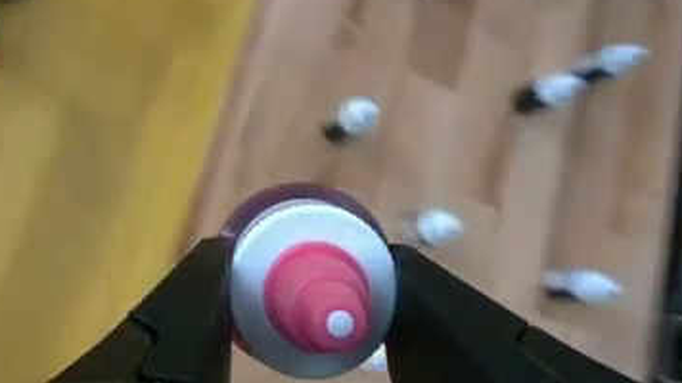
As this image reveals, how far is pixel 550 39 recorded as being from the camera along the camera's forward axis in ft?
1.470

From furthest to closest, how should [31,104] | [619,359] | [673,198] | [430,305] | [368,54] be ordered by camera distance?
[673,198]
[619,359]
[368,54]
[31,104]
[430,305]

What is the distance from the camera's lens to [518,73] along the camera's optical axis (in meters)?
0.432

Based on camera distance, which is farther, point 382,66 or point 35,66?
point 382,66

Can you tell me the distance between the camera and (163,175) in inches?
12.84

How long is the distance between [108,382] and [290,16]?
33.5cm

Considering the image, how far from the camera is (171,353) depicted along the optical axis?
0.217 feet

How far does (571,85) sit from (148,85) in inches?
9.99

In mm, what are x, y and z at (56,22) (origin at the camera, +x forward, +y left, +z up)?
(313, 152, 91)

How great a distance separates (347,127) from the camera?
342mm

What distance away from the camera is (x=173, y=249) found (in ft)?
1.062

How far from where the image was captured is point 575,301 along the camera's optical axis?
423 mm

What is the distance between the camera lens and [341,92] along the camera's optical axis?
377mm

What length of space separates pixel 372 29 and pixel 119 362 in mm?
353

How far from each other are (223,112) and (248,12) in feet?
0.208

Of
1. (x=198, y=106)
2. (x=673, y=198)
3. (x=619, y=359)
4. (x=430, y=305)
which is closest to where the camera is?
(x=430, y=305)

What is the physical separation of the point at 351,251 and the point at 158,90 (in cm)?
26.3

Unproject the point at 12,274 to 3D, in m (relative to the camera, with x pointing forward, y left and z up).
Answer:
(0.289, 0.161, -0.041)

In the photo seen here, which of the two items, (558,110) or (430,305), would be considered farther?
(558,110)

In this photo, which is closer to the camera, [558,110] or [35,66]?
[35,66]

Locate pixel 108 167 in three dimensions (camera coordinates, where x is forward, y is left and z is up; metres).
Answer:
(0.314, 0.123, 0.013)

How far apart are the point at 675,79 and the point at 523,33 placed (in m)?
0.135

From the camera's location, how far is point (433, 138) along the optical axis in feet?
1.306
